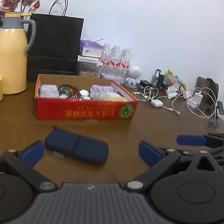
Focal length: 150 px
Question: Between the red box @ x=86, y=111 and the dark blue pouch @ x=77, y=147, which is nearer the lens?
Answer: The dark blue pouch is the nearer one.

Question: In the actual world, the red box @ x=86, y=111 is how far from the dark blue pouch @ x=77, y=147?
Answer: It's about 149 mm.

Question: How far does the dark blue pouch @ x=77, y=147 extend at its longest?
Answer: 139 mm end to end.

